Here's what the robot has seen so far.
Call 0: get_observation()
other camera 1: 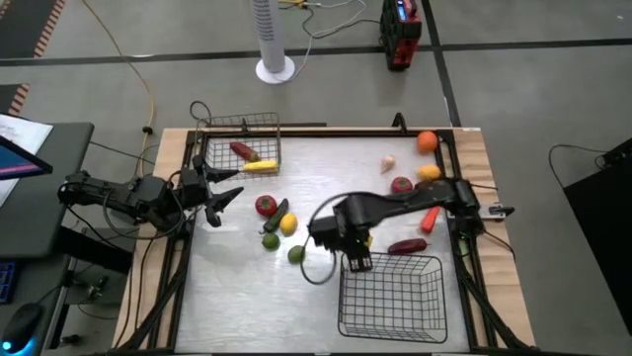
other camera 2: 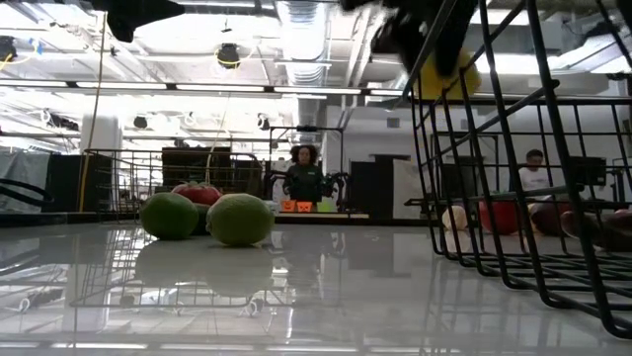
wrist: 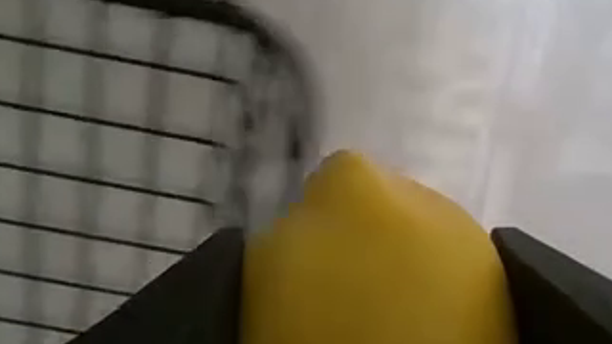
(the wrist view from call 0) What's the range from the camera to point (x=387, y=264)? 8.9 centimetres
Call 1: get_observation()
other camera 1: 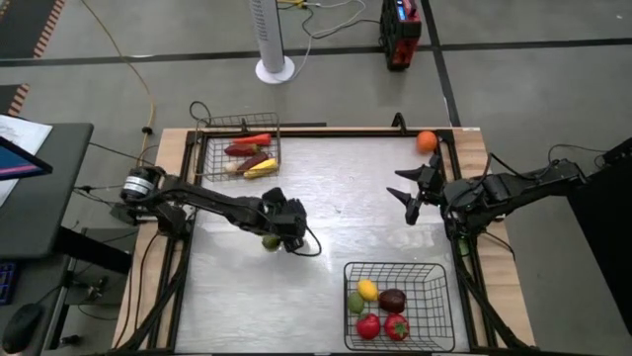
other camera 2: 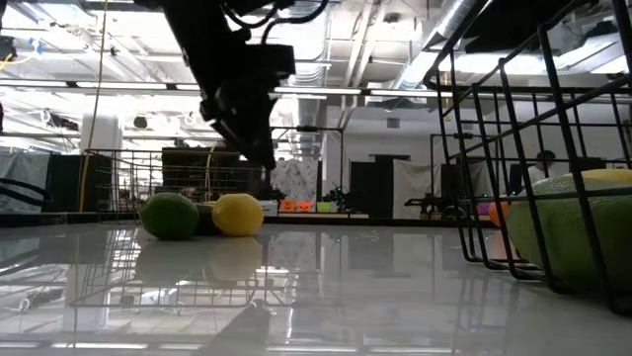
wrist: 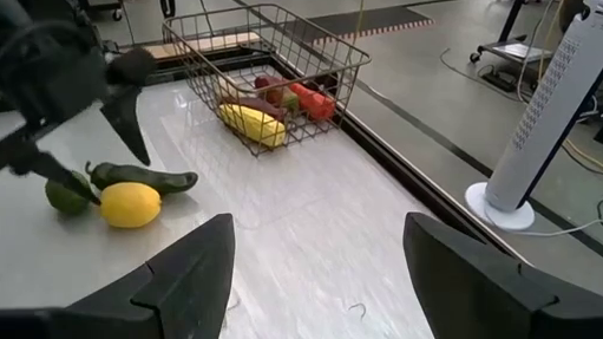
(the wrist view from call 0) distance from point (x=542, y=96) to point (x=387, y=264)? 19.2 centimetres
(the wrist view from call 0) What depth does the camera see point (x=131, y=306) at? 7.7 centimetres
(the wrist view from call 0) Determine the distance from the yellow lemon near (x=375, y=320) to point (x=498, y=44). 18.8 centimetres
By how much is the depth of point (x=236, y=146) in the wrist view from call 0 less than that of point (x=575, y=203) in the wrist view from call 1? 154.8 centimetres
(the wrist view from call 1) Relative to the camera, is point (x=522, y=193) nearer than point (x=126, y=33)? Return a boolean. true
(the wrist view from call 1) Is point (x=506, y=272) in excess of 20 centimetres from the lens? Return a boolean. false
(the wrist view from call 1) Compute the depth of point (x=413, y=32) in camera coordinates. 341.2 centimetres
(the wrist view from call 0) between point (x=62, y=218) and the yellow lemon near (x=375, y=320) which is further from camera point (x=62, y=218)
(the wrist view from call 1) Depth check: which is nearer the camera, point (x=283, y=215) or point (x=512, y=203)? point (x=283, y=215)
